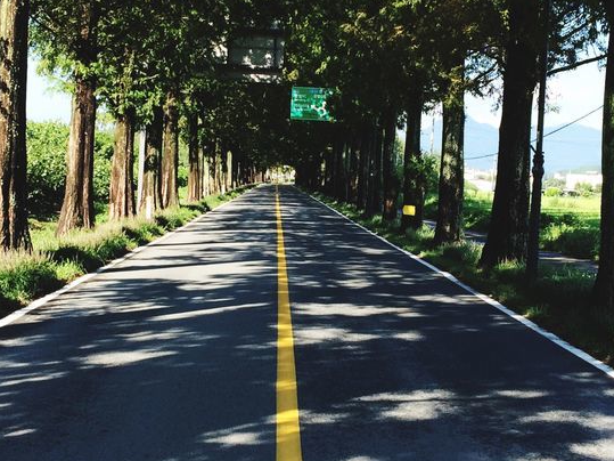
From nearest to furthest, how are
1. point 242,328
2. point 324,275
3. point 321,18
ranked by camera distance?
1. point 242,328
2. point 324,275
3. point 321,18

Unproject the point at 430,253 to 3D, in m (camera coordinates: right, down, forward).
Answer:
(2.89, 0.54, 21.34)

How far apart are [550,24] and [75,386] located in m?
11.1

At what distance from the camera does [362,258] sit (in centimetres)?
2036

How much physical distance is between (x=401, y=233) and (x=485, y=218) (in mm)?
13196

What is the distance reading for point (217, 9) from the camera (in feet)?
71.4

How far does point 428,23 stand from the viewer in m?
17.5

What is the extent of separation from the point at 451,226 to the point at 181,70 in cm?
792

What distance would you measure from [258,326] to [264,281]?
4660 mm

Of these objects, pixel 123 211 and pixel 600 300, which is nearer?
pixel 600 300

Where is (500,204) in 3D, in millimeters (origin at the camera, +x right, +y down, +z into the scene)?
(3651, -490, 17106)

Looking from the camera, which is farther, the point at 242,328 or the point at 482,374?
the point at 242,328

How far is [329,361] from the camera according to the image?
8381 mm

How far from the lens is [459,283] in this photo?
623 inches

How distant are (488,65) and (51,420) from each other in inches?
599

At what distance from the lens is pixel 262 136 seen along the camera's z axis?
72.7 meters

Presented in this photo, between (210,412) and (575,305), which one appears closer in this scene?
(210,412)

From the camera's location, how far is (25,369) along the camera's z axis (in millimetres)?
7743

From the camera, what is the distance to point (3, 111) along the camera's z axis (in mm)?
14469

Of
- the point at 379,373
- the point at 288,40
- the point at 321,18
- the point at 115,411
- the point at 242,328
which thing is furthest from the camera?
the point at 288,40

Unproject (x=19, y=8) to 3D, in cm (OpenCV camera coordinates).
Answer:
(-467, -360, 1449)

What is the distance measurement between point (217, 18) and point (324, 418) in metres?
17.6

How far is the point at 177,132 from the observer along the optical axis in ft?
117
